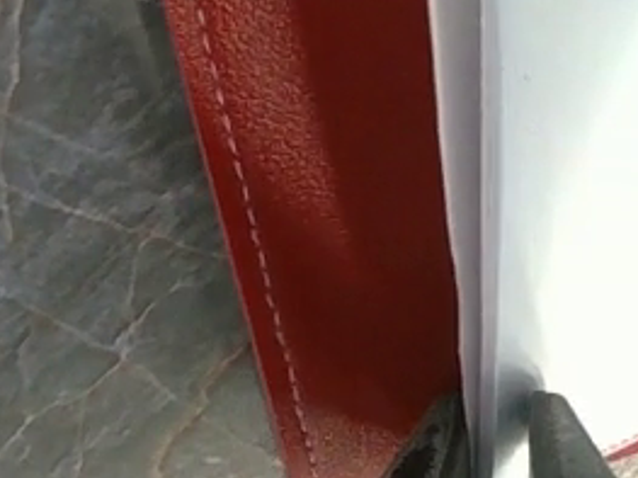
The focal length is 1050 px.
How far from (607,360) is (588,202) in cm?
2.7

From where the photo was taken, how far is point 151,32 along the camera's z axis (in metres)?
0.12

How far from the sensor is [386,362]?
143 mm

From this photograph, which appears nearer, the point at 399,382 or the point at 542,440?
the point at 542,440

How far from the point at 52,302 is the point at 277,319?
0.03 m

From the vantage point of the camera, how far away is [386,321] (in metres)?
0.14

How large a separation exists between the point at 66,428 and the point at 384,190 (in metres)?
0.05

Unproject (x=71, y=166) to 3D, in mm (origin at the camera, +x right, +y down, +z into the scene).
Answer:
(-26, -8, 121)

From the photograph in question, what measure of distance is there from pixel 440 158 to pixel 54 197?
4.5 cm

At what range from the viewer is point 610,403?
0.15 m

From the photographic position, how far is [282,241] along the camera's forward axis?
130 millimetres

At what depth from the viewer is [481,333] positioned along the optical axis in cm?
13.8

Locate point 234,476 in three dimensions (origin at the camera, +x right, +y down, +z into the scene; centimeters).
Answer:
(-1.1, 3.3, 14.6)

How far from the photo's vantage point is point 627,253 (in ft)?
0.47

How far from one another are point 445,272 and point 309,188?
2.4 centimetres

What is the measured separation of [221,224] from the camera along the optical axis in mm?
129

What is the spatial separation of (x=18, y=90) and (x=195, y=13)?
0.065 feet

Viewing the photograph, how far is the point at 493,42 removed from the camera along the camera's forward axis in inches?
4.87

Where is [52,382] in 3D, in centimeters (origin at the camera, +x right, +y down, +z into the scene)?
(-3.1, 1.7, 13.2)

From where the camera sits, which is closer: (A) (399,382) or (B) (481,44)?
(B) (481,44)
